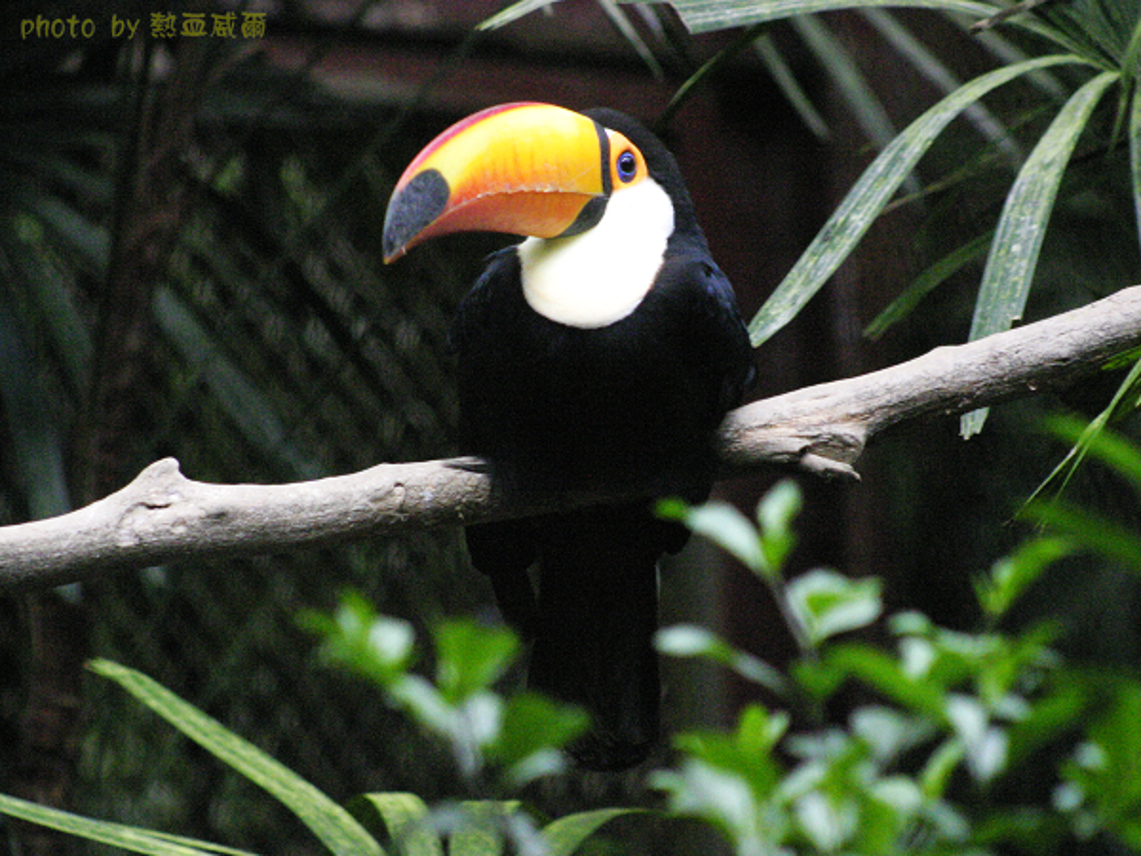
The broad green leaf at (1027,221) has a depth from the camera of 1.10 meters.
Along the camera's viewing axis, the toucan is 1.11 meters out.
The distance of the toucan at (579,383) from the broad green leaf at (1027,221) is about 0.28 meters.
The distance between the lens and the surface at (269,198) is 1.52 meters.
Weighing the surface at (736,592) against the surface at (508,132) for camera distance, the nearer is the surface at (508,132).
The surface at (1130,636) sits 1.47 meters from the camera.
